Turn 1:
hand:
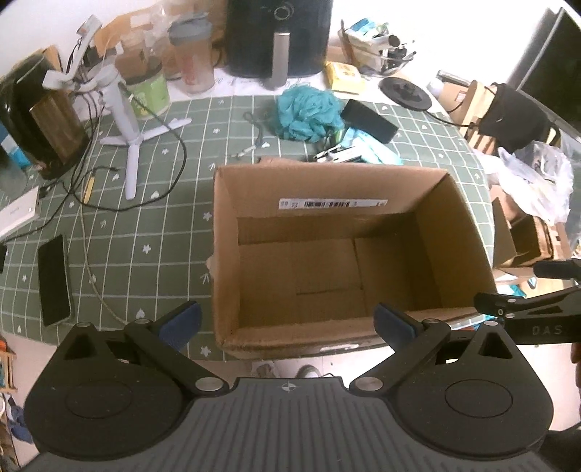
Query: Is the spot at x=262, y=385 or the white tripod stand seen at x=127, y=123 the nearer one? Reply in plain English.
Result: Between the white tripod stand seen at x=127, y=123 and the spot at x=262, y=385, the nearer to the camera turns out to be the spot at x=262, y=385.
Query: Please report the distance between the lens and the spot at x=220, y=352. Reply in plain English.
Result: The spot at x=220, y=352 has a depth from the camera of 323 millimeters.
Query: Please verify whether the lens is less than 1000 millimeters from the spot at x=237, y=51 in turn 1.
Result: yes
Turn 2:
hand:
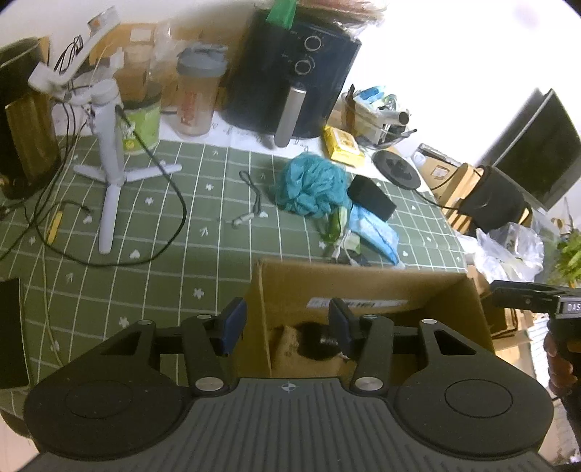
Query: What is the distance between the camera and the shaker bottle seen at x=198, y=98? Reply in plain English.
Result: The distance between the lens and the shaker bottle seen at x=198, y=98 is 422 millimeters.
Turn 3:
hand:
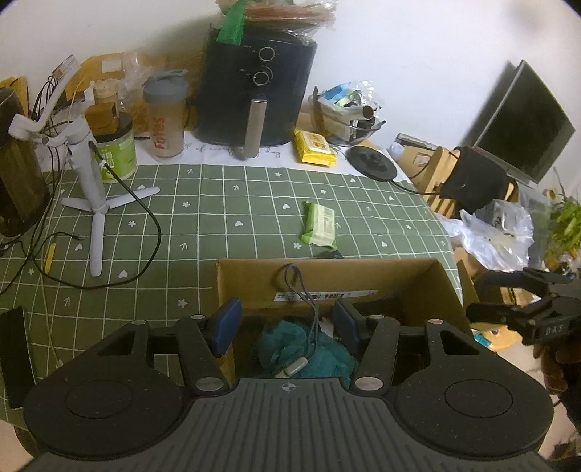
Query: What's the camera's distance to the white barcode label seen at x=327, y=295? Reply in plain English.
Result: The camera depth at the white barcode label seen at x=327, y=295 is 297 millimeters.
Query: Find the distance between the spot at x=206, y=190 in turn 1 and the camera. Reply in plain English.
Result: In camera coordinates, the spot at x=206, y=190 in turn 1 has a depth of 426 millimeters.
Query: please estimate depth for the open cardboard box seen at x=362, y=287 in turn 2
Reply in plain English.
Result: The range from the camera to the open cardboard box seen at x=362, y=287 in turn 2 is 253 millimeters.
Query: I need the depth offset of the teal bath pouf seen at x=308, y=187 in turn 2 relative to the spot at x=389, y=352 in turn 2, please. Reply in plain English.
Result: From the viewpoint, the teal bath pouf seen at x=308, y=187 in turn 2 is farther than the spot at x=389, y=352 in turn 2 by approximately 348 millimeters.
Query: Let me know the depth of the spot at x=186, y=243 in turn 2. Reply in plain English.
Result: The spot at x=186, y=243 in turn 2 appears at a camera distance of 374 millimeters.
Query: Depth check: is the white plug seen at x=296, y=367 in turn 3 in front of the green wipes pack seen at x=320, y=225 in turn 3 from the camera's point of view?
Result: yes
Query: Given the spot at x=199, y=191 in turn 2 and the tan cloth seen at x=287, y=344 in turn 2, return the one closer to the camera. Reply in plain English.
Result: Of the spot at x=199, y=191 in turn 2 and the tan cloth seen at x=287, y=344 in turn 2, the shallower in depth is the tan cloth seen at x=287, y=344 in turn 2.
